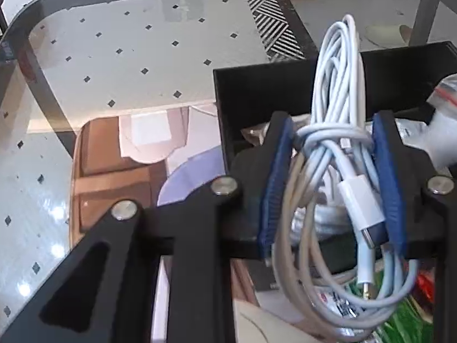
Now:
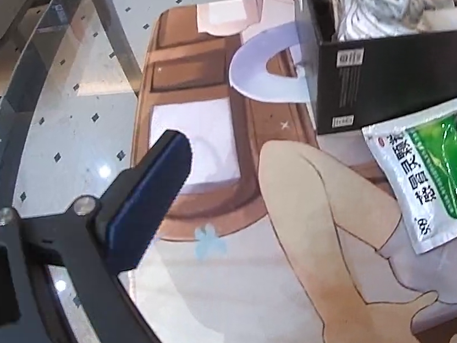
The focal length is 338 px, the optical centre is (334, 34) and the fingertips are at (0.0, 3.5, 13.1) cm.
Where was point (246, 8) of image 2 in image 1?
[170, 125]
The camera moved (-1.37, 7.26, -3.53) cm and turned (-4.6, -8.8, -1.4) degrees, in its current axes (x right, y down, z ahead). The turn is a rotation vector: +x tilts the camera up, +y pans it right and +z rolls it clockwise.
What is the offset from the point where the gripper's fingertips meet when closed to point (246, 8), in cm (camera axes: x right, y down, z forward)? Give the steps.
Match in image 1: (170, 125)
Lens distortion: too large to triangulate
Estimated depth ≈ 29.9 cm
Right of the camera ≈ -8.0 cm
Down from the camera ≈ -2.3 cm
From the fingertips = (right, down, depth) − fingertips = (-8.0, -2.3, 29.9) − (0.0, 3.5, 13.1) = (-8.0, -5.8, 16.8) cm
Between the fingers? no
